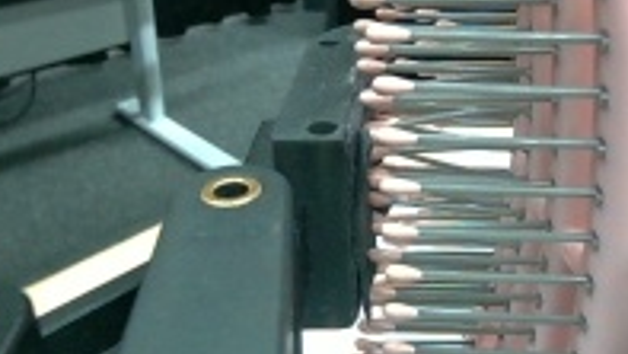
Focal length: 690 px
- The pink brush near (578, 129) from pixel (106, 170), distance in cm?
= 172.6
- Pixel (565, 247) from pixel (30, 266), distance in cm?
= 148.3
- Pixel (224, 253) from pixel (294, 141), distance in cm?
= 2.0
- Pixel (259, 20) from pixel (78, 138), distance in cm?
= 91.5
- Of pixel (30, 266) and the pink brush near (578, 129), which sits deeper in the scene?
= pixel (30, 266)
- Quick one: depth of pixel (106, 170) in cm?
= 172.8
